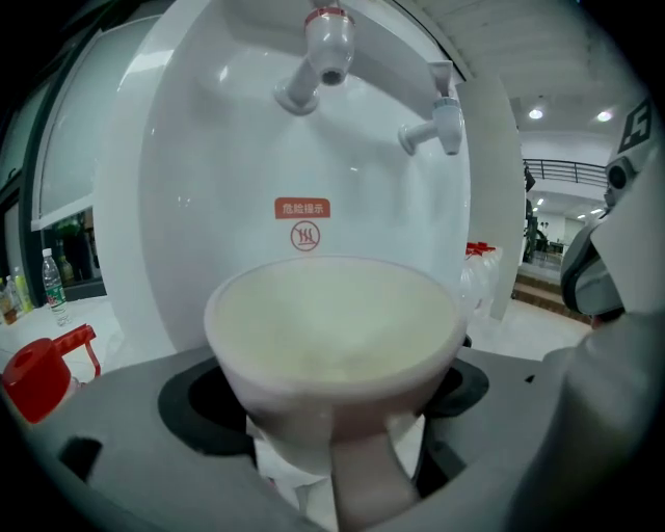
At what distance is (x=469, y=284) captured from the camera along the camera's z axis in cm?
50.6

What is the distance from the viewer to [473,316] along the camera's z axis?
19.63 inches

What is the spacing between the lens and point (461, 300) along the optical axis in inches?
19.85
